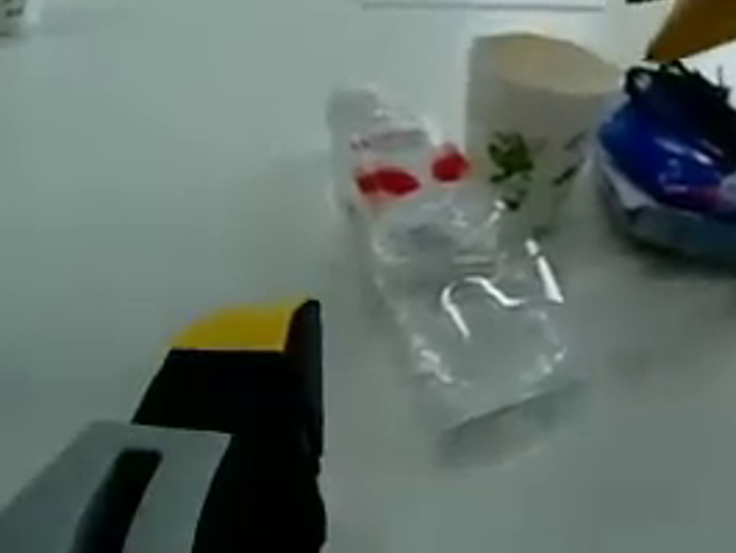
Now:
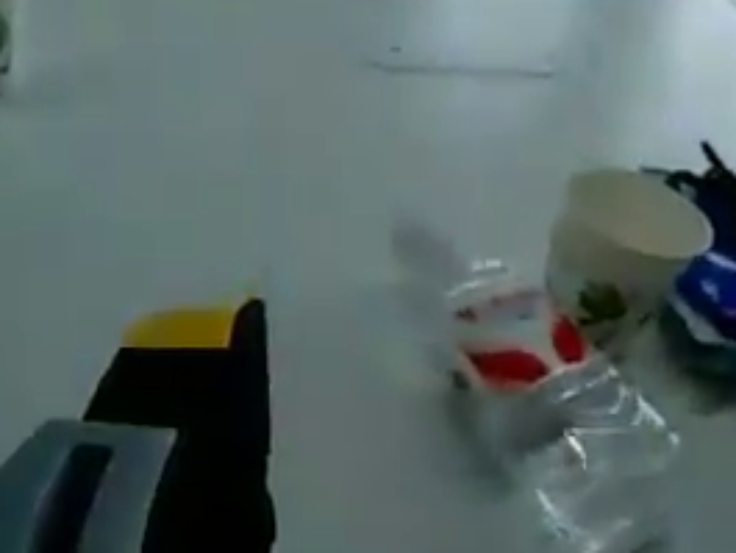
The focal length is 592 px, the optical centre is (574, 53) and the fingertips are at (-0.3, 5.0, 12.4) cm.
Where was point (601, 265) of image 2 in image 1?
[505, 113]
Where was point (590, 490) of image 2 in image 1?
[470, 329]
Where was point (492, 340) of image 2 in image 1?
[376, 162]
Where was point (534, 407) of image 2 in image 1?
[422, 243]
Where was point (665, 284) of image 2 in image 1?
[584, 142]
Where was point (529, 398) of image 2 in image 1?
[412, 229]
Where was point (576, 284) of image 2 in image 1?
[485, 137]
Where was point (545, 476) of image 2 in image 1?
[426, 314]
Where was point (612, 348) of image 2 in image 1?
[532, 211]
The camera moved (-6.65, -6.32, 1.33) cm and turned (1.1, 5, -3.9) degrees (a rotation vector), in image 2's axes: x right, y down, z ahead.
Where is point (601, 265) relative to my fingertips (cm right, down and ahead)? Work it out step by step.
In image 1: (505, 113)
Lens distortion: small
With the camera's turn undone = (505, 113) rotated by (-1.1, -5, 3.9) degrees = (447, 119)
Shift in x = 447 - 601 = -154 px
Pixels from centre = 447 - 574 = -127 px
Depth = (focal length × move right - pixels from centre × move ahead) / shift = (592 × (-6.65) - (-127) × 1.33) / (-154) = (-3936.8 - (-168.91)) / (-154) = -3767.89 / (-154) = 24.5 cm
Right of the camera ≈ 1.2 cm
Down from the camera ≈ 9.2 cm
From the fingertips = (right, down, depth) - fingertips = (1.2, 9.2, 24.5) - (-0.3, 5.0, 12.4) = (1.5, 4.2, 12.1) cm
Between the fingers? no
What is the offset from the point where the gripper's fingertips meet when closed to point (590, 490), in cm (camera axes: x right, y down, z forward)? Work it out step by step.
In image 1: (470, 329)
Lens distortion: too large to triangulate
Depth by eye ≈ 15.6 cm
Right of the camera ≈ 0.5 cm
Down from the camera ≈ 14.4 cm
From the fingertips = (right, down, depth) - fingertips = (0.5, 14.4, 15.6) - (-0.3, 5.0, 12.4) = (0.8, 9.4, 3.2) cm
Between the fingers? no
